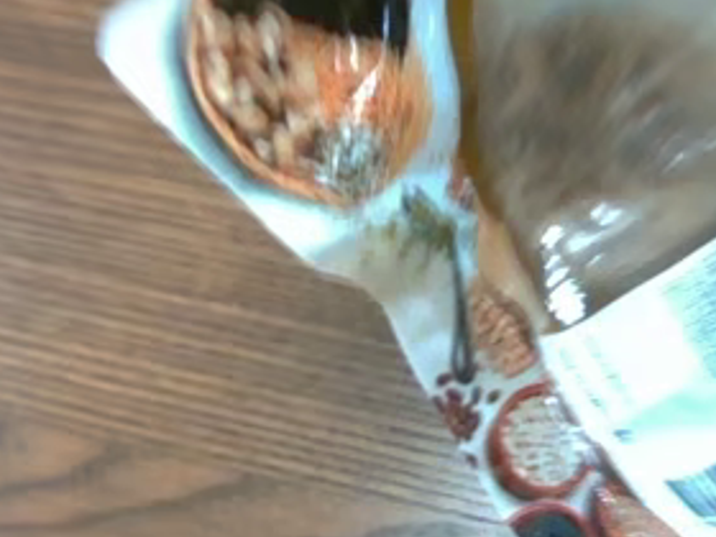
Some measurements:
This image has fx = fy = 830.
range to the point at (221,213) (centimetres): 17.0
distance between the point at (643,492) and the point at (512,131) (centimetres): 6.2
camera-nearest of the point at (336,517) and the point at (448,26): point at (448,26)
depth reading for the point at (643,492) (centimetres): 13.0
